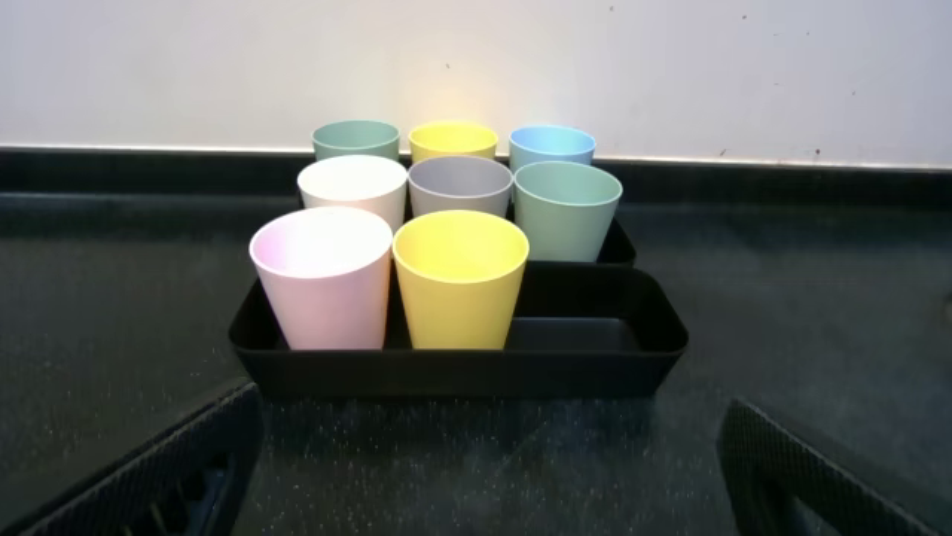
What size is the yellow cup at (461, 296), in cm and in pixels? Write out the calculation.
Actual size ≈ 8.2 cm
Edge pixels: (461, 210), (461, 347)
Apparent size = 347 - 210 = 137 px
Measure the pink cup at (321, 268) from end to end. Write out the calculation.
Actual size ≈ 8.2 cm
Edge pixels: (321, 207), (321, 349)
Apparent size = 349 - 207 = 142 px
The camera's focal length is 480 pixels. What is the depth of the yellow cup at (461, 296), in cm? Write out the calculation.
Distance from the camera = focal length × actual size / apparent size = 480 × 8.2 / 137 = 28.7 cm
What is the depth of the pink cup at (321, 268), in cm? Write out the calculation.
Distance from the camera = focal length × actual size / apparent size = 480 × 8.2 / 142 = 27.7 cm
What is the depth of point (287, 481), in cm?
23.6
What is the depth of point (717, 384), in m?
0.30
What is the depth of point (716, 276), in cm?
40.6
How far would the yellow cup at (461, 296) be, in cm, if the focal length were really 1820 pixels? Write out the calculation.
Distance from the camera = focal length × actual size / apparent size = 1820 × 8.2 / 137 = 108.9 cm
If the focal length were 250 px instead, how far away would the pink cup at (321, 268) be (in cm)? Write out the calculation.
Distance from the camera = focal length × actual size / apparent size = 250 × 8.2 / 142 = 14.4 cm
